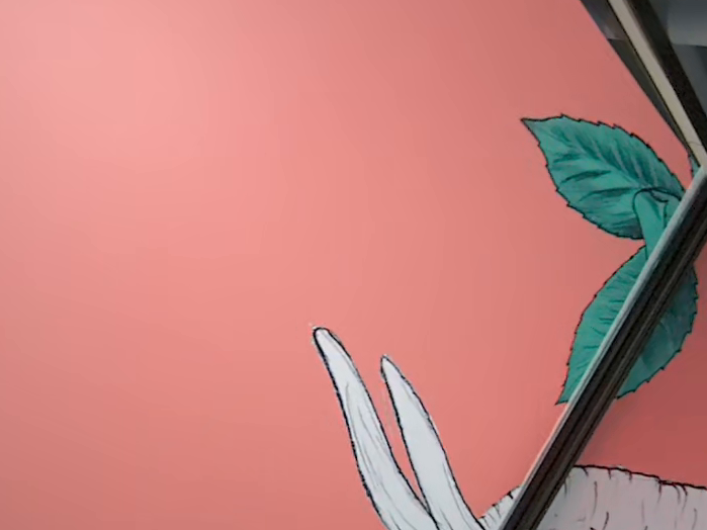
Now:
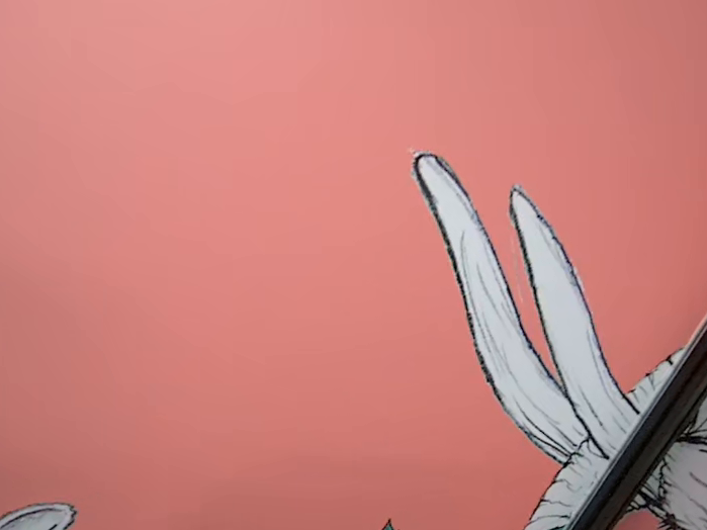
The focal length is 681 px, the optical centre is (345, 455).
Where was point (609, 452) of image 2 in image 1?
out of view
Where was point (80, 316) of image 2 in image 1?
[75, 412]
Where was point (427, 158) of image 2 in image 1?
[322, 330]
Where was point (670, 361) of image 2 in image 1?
[510, 496]
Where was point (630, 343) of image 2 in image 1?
[480, 480]
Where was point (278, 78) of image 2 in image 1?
[224, 274]
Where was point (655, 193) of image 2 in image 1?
[486, 370]
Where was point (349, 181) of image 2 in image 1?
[267, 341]
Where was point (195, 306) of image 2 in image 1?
[154, 415]
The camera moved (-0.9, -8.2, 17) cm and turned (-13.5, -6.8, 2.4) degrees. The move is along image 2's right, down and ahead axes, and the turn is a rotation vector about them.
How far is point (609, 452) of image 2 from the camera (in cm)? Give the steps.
Match in image 1: out of view, so can't triangulate
Estimated depth: about 76.8 cm
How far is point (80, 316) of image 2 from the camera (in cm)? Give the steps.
Match in image 1: (75, 412)
Lens distortion: small, but non-square pixels can throw off triangulation
Estimated depth: about 37.9 cm
